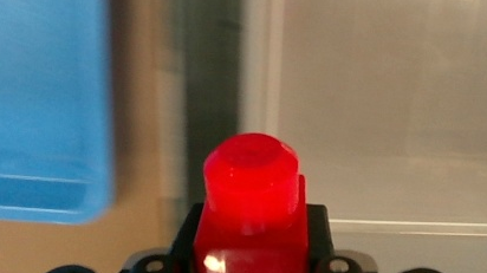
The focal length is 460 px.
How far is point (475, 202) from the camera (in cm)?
42.2
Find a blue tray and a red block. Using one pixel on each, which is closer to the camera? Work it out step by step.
Blue tray: at (7, 129), depth ≈ 38.9 cm
Red block: at (252, 236), depth ≈ 12.2 cm
Compare the depths: 12.2 < 38.9
Closer to the camera: red block
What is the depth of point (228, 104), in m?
0.206
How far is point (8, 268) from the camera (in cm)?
43.6
